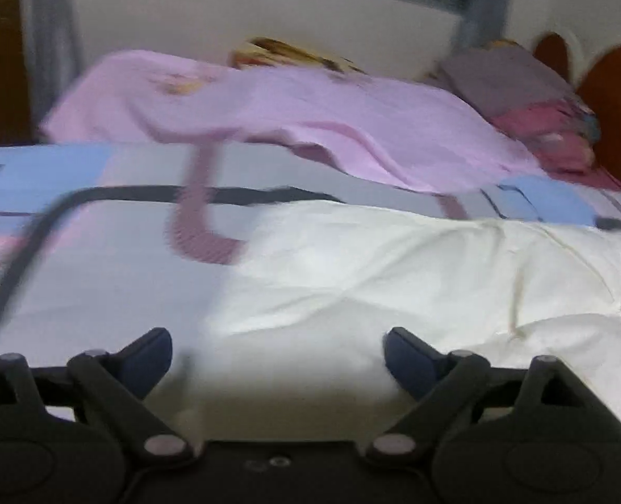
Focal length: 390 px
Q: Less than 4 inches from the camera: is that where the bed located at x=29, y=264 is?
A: no
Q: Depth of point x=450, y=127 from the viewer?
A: 22.0 inches
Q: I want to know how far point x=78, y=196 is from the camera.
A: 10.6 inches
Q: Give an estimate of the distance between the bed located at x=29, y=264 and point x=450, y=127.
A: 22.5 inches
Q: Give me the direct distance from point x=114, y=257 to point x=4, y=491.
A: 8.2 inches
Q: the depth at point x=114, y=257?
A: 9.1 inches
